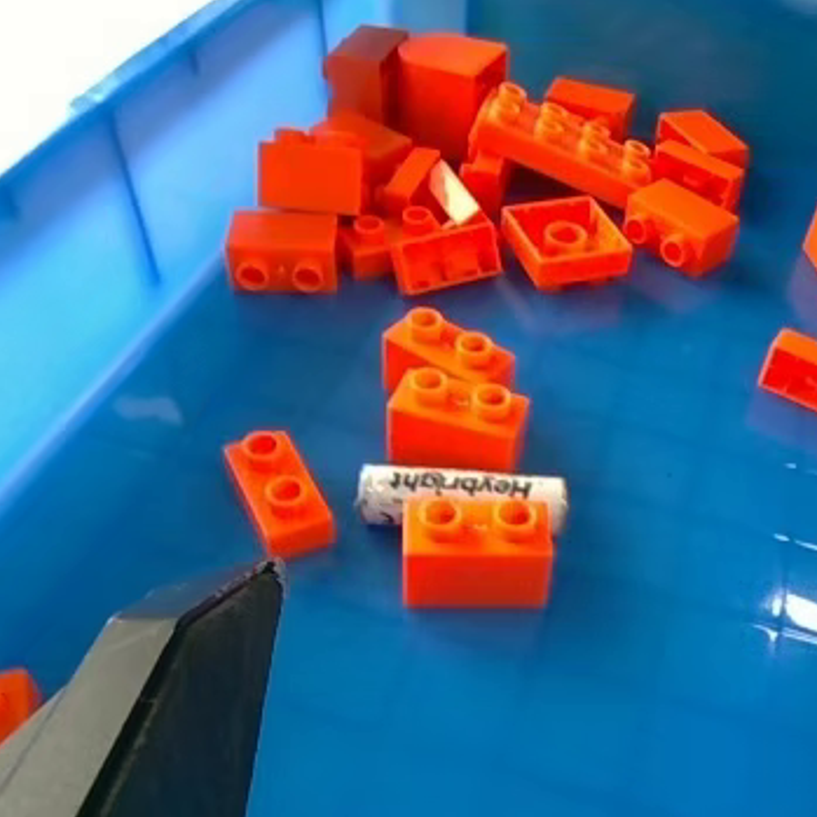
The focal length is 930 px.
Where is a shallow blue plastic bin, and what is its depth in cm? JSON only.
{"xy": [647, 806], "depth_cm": 17.4}
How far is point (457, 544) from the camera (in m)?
0.190
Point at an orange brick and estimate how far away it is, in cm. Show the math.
Pixel: (455, 424)
Edge pixels: (387, 413), (524, 424)
Apparent size = √((524 − 387)² + (424 − 413)²) = 137 px
Physical size ≈ 3.2 cm
Depth = focal length × physical size ÷ apparent size = 930 × 3.2 ÷ 137 = 21.7 cm
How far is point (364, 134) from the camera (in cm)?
29.1
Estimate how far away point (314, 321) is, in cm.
25.7
